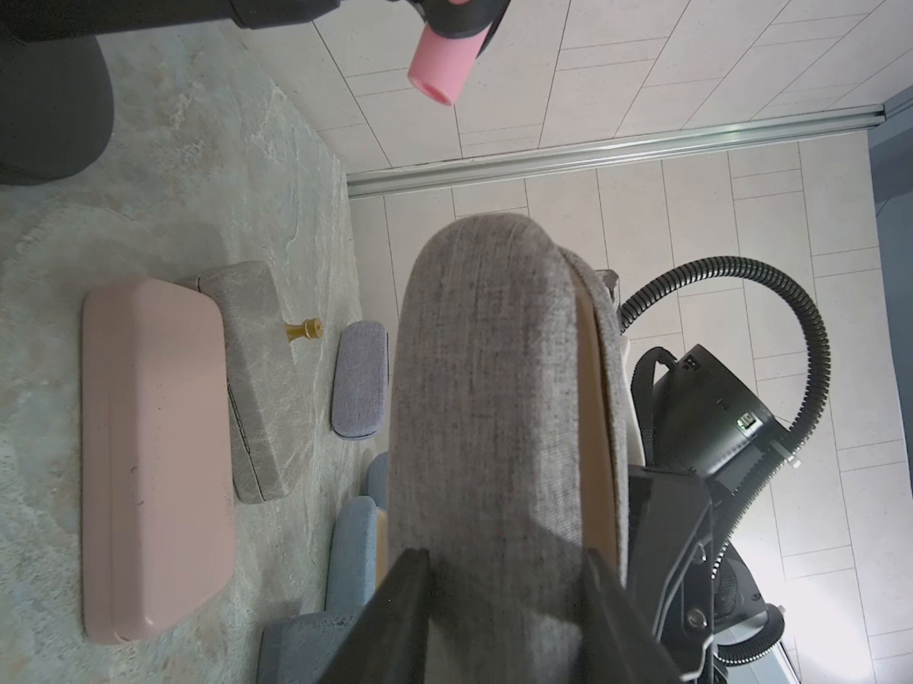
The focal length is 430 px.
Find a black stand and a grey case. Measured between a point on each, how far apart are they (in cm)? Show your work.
Black stand: at (7, 71), depth ≈ 16.9 cm
Grey case: at (361, 376), depth ≈ 49.6 cm
Offset across the image ≈ 15.8 cm
Depth offset = 49.6 - 16.9 = 32.7 cm
Straight-line distance = √(offset across the image² + depth offset²) = √(15.8² + 32.7²) = 36.3 cm
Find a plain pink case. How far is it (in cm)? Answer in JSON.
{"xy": [156, 427], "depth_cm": 20.2}
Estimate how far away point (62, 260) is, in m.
0.20
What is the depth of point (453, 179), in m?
0.70
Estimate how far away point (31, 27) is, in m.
0.17
